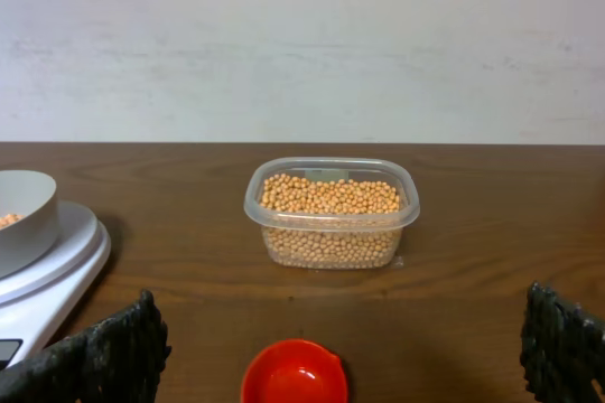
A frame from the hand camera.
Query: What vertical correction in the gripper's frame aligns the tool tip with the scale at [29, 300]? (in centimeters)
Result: 11.2 down
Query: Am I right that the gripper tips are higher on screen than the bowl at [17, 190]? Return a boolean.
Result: False
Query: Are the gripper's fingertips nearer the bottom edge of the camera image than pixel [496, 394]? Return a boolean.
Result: False
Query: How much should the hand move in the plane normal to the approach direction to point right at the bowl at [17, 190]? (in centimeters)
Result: 28.7 left / 5.5 down
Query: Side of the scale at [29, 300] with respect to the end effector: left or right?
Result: left
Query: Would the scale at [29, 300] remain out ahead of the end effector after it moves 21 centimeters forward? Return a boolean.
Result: False
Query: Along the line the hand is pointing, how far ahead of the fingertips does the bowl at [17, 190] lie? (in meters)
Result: 0.222
